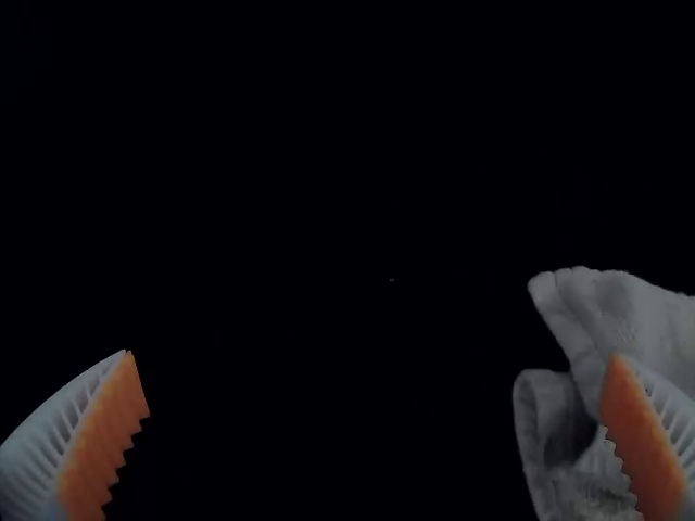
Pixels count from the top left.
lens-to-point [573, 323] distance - 8.6 in.
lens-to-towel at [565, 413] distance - 7.8 in.
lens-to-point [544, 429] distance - 7.8 in.
